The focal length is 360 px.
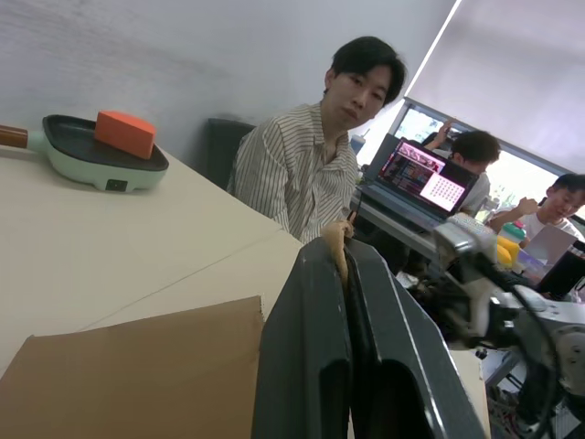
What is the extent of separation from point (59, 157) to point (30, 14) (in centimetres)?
26.6

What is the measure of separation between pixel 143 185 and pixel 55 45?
30.9 cm

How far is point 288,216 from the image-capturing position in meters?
1.166

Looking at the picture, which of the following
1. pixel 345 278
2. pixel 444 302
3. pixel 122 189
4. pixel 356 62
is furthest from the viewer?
pixel 356 62

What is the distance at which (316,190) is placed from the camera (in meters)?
1.176

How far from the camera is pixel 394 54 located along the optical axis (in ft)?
3.017

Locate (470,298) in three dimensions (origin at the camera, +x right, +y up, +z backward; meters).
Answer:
(0.174, -0.074, -0.342)

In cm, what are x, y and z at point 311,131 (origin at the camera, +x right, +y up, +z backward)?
(6.6, 27.0, -108.3)

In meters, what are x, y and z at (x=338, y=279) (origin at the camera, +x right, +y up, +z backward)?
(0.010, -0.012, -0.072)

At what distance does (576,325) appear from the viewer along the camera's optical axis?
30.7 cm

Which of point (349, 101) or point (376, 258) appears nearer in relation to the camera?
point (376, 258)

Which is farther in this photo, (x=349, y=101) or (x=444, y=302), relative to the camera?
(x=349, y=101)

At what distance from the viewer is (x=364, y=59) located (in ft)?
3.019

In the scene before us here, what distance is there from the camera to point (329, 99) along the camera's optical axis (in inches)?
40.41

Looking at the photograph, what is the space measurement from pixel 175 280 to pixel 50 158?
0.297 meters

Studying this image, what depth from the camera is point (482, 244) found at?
32.0 cm

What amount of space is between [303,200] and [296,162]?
0.127 m

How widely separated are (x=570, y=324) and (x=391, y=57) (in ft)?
2.601

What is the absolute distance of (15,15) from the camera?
22.88 inches

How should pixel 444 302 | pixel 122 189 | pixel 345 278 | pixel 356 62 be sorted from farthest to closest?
1. pixel 356 62
2. pixel 122 189
3. pixel 444 302
4. pixel 345 278

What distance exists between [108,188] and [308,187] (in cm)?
65.9

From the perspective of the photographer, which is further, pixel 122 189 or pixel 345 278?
pixel 122 189

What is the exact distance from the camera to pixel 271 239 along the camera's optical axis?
2.326ft
